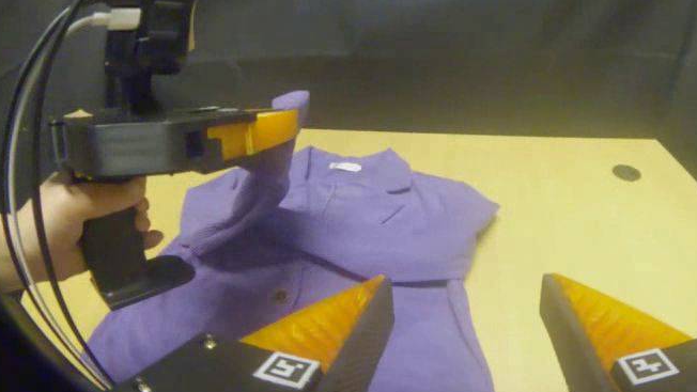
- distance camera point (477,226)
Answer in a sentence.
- That's 37.7 centimeters.
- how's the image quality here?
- it's a bit soft and hazy, but the main things are still easy to make out.
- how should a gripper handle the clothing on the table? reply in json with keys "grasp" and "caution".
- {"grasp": "pinch a sleeve or edge of the fabric and move it slowly", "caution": "don't tug hard or snag the button, and smooth out wrinkles as you fold"}
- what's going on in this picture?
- a hand-held gripper with orange fingers is holding up a sleeve of a purple jacket-like garment laid out on a pale wooden table, while another gripper's open jaws are in the foreground.
